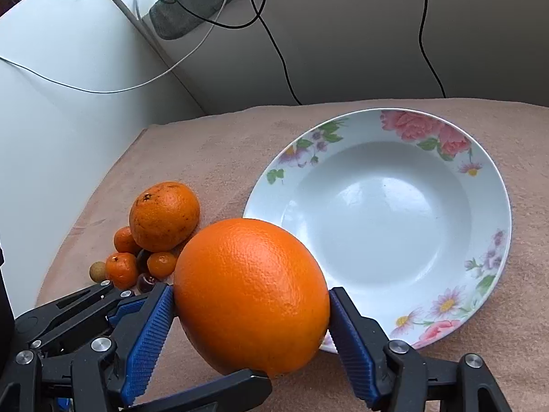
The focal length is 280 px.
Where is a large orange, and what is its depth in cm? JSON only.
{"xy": [251, 293], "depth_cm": 9.2}
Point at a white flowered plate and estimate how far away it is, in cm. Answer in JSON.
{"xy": [398, 203], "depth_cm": 17.5}
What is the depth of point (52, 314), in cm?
13.1
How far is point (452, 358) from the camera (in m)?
0.109
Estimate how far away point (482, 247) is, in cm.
11.2
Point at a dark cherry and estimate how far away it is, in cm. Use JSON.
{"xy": [145, 280], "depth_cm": 24.4}
